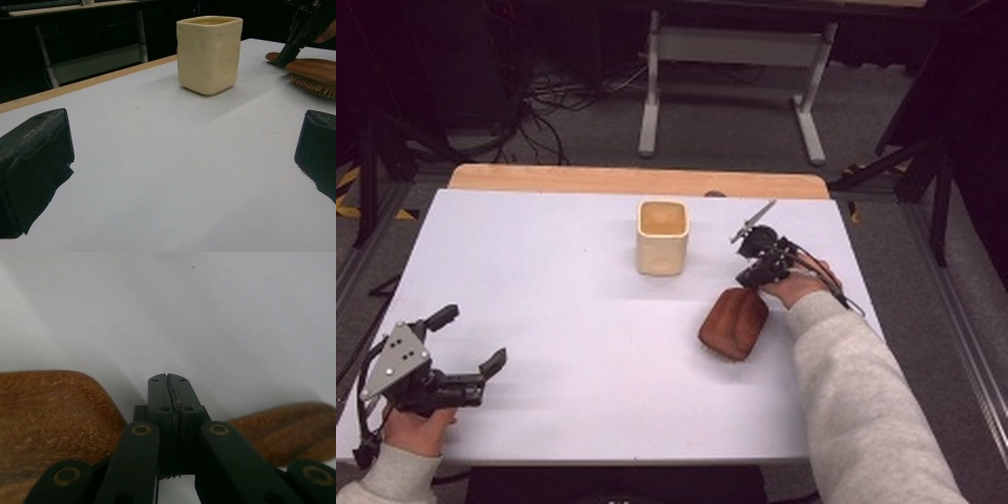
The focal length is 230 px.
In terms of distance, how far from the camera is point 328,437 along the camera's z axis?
0.348ft

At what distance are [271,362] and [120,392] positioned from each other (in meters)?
0.086

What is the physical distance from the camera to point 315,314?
139mm

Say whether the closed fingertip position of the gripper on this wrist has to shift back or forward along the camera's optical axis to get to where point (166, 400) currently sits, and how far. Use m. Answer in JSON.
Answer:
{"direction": "back", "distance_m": 0.029}

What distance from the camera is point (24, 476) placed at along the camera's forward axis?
8.8 centimetres

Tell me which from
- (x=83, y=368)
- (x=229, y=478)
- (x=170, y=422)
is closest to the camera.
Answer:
(x=229, y=478)

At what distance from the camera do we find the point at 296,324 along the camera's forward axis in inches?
5.40

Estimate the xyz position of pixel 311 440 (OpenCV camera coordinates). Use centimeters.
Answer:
(6.1, 2.7, 10.4)

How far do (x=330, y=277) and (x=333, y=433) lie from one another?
3.70 inches

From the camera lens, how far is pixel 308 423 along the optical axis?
104mm

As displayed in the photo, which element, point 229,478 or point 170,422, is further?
point 170,422

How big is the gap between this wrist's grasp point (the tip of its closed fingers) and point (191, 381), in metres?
0.020

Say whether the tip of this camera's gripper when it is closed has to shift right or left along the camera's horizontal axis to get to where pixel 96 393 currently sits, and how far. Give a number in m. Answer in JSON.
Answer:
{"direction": "left", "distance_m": 0.028}

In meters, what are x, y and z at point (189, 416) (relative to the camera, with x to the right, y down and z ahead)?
(0.007, 0.013, 0.078)

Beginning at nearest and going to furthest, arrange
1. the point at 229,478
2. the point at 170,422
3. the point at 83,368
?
the point at 229,478 → the point at 170,422 → the point at 83,368

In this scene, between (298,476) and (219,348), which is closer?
(298,476)

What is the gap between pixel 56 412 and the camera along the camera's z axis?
92 mm

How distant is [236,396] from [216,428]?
0.060 metres

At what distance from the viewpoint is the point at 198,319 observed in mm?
130

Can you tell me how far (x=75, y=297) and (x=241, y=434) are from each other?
0.357ft

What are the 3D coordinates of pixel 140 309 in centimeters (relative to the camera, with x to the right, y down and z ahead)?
(-1.6, -3.8, 12.6)

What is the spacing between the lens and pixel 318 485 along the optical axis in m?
0.055

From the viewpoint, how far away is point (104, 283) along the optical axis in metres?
0.125

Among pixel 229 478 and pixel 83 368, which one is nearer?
pixel 229 478

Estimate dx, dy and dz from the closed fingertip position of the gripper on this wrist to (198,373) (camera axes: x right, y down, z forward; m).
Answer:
(0.019, -0.009, 0.015)

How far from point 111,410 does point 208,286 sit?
89mm
